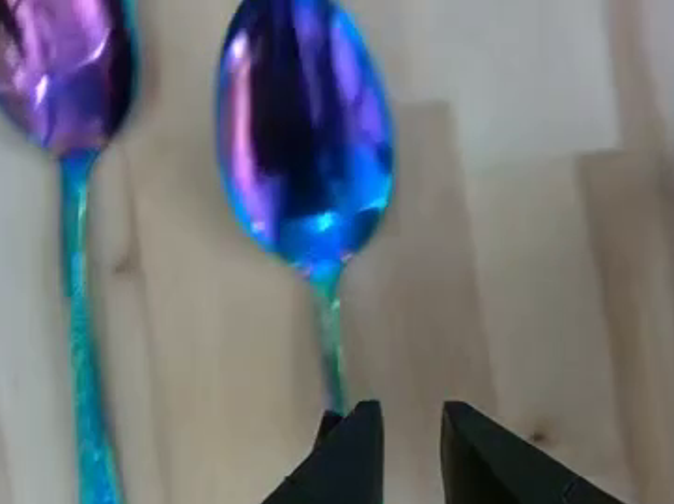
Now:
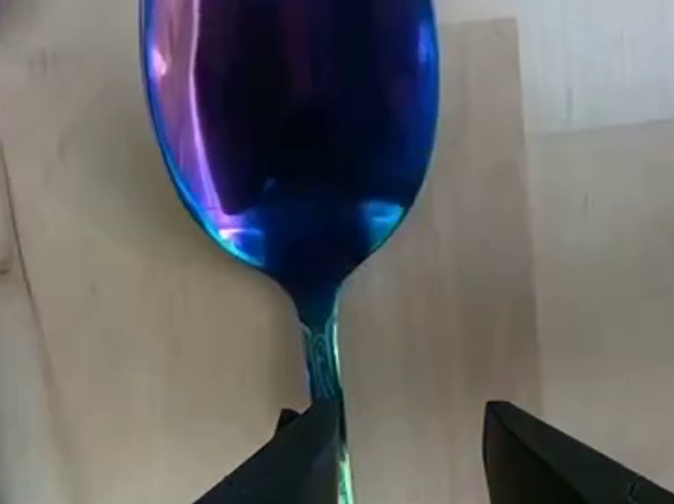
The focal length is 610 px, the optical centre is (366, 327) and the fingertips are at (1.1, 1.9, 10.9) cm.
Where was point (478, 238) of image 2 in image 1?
[436, 245]
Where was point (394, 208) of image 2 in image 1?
[373, 213]
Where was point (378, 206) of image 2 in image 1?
[362, 213]
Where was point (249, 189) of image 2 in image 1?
[278, 205]
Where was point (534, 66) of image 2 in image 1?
[465, 128]
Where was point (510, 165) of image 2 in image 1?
[453, 191]
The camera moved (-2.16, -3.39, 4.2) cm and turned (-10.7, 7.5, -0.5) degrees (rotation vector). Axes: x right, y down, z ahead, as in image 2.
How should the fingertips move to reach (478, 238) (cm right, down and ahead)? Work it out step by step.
In image 1: (436, 245)
Lens distortion: small
Corrected for the turn = (436, 245) rotated by (10.7, -7.5, 0.5) degrees = (358, 126)
Shift in x = 358 − 478 = -120 px
Pixels from centre = 358 − 366 = -8 px
Depth = (focal length × move right − pixels from centre × move ahead) ÷ shift = (610 × (-2.16) − (-8) × 4.2) ÷ (-120) = (-1317.6 − (-33.6)) ÷ (-120) = -1284 ÷ (-120) = 10.7 cm
Right of the camera = (x − centre x) × depth ÷ focal length = (478 − 366) × 10.7 ÷ 610 = 2.0 cm
Down from the camera = (y − centre y) × depth ÷ focal length = (238 − 327) × 10.7 ÷ 610 = -1.6 cm
Offset = (right, down, depth) − fingertips = (2.0, -1.6, 10.7) − (1.1, 1.9, 10.9) = (0.9, -3.5, -0.2) cm
Between the fingers? no
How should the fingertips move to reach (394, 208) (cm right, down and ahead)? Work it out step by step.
In image 1: (373, 213)
Lens distortion: small
Corrected for the turn = (373, 213) rotated by (10.7, -7.5, 0.5) degrees = (292, 88)
Shift in y = 88 − 208 = -120 px
Pixels from centre = 88 − 327 = -239 px
Depth = (focal length × move down − pixels from centre × move ahead) ÷ shift = (610 × (-3.39) − (-239) × 4.2) ÷ (-120) = (-2067.9 − (-1003.8)) ÷ (-120) = -1064.1 ÷ (-120) = 8.9 cm
Right of the camera = (x − centre x) × depth ÷ focal length = (394 − 366) × 8.9 ÷ 610 = 0.4 cm
Down from the camera = (y − centre y) × depth ÷ focal length = (208 − 327) × 8.9 ÷ 610 = -1.7 cm
Offset = (right, down, depth) − fingertips = (0.4, -1.7, 8.9) − (1.1, 1.9, 10.9) = (-0.7, -3.6, -2.0) cm
Between the fingers? no
